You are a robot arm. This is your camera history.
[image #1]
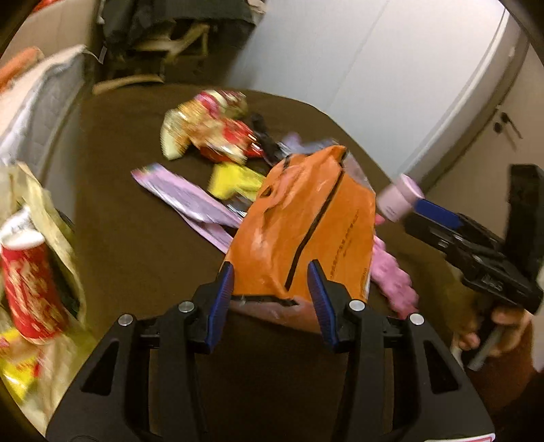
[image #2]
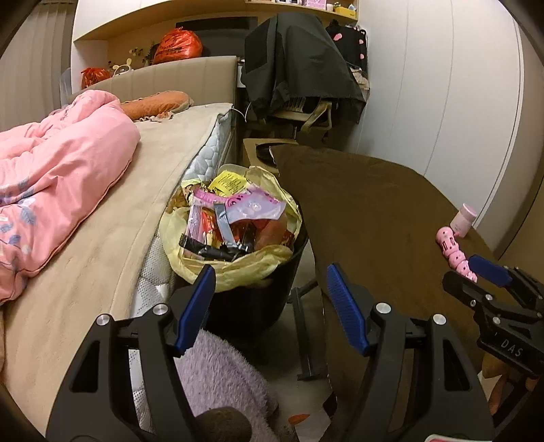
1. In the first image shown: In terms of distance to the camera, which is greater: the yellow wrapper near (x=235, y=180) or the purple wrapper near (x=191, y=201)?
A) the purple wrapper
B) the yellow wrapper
B
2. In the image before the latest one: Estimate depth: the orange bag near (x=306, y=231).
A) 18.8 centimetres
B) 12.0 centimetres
B
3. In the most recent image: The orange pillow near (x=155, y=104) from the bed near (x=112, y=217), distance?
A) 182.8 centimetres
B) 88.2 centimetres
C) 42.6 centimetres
B
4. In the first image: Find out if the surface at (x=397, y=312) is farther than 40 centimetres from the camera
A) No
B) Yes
A
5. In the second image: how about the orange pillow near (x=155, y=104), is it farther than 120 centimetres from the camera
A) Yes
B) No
B
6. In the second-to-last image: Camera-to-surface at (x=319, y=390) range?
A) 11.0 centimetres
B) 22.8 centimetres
A
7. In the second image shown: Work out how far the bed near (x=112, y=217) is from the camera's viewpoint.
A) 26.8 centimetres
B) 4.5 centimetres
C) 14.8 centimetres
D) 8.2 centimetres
A
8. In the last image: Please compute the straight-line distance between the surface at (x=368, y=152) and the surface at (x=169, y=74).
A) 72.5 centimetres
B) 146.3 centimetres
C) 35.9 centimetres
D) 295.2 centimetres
B
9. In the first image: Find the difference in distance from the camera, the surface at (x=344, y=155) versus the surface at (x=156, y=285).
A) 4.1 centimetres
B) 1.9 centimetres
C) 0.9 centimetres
A
